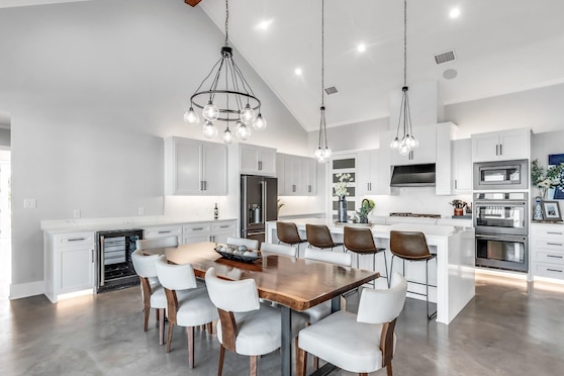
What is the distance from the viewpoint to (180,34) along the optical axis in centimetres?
560

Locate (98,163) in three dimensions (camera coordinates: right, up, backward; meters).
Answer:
(-2.77, 0.37, -4.88)

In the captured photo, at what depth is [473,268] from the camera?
4.01 m

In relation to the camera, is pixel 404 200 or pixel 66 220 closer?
pixel 66 220

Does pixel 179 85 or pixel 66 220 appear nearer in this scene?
pixel 66 220

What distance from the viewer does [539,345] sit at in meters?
2.74

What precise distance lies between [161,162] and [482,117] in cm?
572

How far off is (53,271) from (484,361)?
474 centimetres

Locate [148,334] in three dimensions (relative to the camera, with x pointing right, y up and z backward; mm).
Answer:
(-1274, -1393, -3040)

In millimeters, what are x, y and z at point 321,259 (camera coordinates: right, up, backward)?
(363, -648, -2873)

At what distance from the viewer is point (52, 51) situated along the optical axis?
4413mm

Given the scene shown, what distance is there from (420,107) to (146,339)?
5.65 meters

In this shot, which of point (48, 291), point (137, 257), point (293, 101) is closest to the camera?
point (137, 257)

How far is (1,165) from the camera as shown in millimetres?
7470

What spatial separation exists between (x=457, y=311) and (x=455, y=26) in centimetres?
404

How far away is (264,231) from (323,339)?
14.2 ft

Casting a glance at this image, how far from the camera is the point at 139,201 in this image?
5290 millimetres

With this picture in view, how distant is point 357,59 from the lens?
5912 millimetres

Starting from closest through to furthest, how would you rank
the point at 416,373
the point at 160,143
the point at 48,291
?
the point at 416,373 → the point at 48,291 → the point at 160,143

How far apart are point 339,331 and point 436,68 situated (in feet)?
17.0

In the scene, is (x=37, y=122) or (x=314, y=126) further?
(x=314, y=126)

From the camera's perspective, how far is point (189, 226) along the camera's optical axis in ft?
17.5

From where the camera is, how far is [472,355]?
2.59 meters
